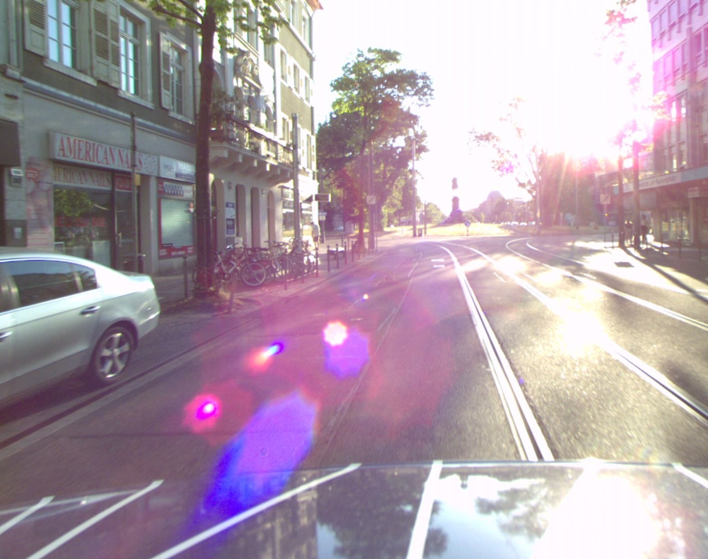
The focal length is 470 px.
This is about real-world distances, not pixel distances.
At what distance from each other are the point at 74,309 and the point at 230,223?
15020 mm

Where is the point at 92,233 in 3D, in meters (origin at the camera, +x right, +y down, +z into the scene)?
(-6.45, -1.27, 13.34)

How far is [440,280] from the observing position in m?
12.4

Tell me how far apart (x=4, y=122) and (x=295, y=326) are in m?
7.01

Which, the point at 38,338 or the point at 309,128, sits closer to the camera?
the point at 38,338

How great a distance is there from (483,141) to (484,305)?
56.1m

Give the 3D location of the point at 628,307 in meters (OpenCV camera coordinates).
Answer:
(4.76, 0.51, 7.41)

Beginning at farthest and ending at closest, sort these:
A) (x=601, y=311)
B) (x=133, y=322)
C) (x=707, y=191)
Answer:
1. (x=707, y=191)
2. (x=601, y=311)
3. (x=133, y=322)

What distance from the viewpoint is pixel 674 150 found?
26.3 meters

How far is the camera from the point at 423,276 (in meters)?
14.5

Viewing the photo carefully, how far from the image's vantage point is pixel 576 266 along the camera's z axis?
13.8 meters

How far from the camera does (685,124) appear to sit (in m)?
24.4

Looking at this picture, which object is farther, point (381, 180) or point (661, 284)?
point (381, 180)

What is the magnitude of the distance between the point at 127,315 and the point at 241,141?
16794 millimetres

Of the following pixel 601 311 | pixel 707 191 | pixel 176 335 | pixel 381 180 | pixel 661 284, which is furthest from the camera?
pixel 381 180

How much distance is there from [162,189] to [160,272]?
8.37ft

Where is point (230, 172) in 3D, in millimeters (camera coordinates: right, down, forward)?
(-4743, -4417, 19832)

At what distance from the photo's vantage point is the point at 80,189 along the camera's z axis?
12698mm

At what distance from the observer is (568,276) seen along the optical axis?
11.7 m

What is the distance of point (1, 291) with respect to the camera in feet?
15.0

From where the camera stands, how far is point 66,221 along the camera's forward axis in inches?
500

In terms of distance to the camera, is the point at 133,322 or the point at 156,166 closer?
the point at 133,322

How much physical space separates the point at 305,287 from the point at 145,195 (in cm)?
554
